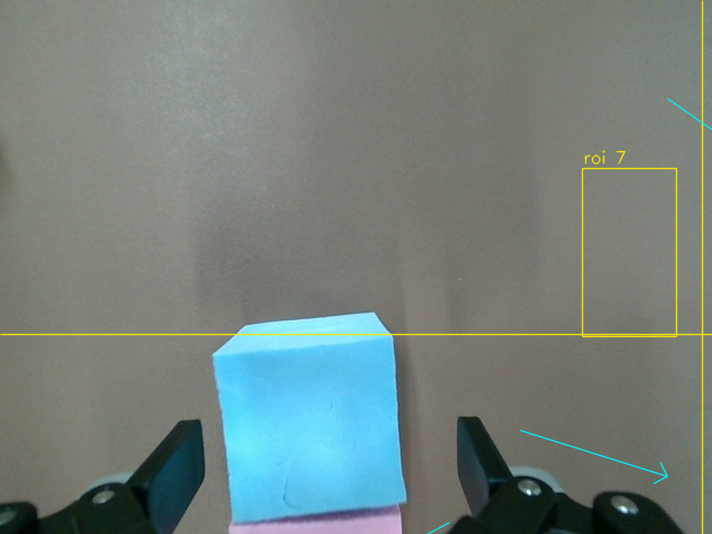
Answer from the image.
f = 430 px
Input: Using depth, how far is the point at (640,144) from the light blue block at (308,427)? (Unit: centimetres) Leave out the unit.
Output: 20.6
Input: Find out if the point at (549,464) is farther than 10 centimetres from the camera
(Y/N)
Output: Y
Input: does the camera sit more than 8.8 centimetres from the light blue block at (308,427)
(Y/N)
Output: Y
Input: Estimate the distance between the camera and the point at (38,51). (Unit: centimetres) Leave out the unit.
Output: 19.1
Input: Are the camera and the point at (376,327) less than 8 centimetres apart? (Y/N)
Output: N
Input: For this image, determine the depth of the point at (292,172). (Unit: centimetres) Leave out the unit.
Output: 20.1
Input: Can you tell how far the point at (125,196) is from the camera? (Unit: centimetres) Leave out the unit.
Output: 19.6
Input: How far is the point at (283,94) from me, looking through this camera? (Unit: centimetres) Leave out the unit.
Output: 19.9
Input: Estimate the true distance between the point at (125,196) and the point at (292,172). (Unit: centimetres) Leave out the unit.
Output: 7.7
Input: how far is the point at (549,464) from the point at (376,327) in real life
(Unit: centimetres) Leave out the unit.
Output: 12.9
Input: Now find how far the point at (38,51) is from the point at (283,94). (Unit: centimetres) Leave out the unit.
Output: 10.9
